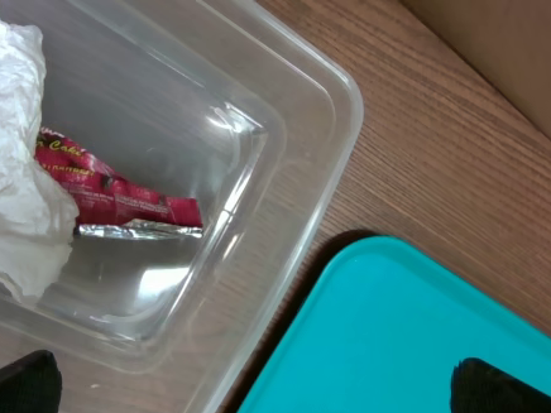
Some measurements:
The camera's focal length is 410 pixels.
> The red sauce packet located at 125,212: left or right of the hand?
left
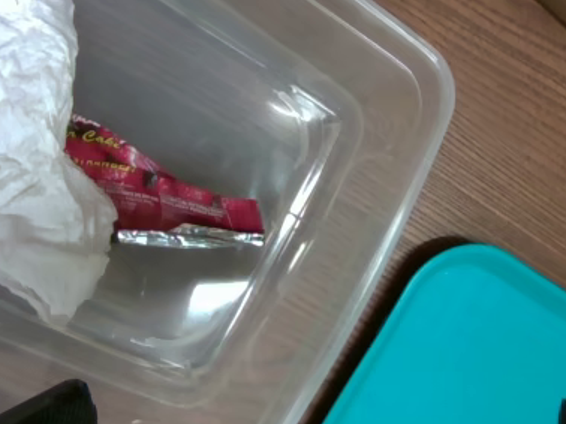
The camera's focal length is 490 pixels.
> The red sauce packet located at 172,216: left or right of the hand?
left
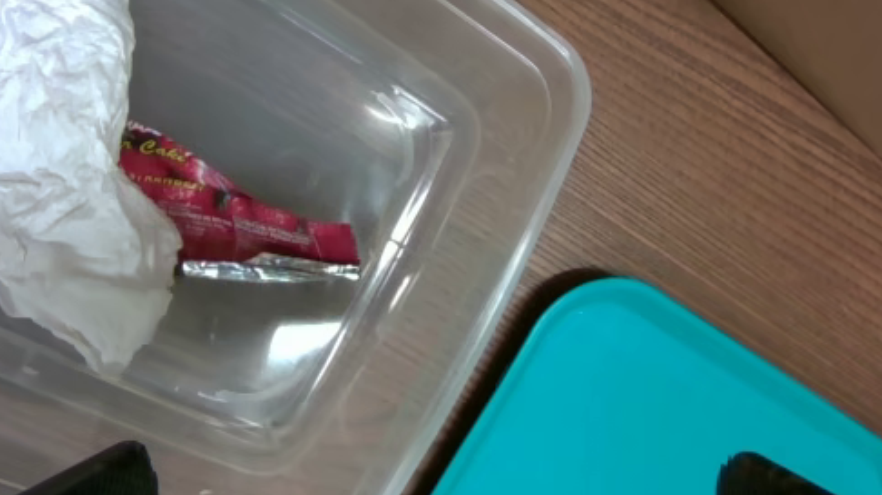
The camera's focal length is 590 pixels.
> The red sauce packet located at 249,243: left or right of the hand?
left
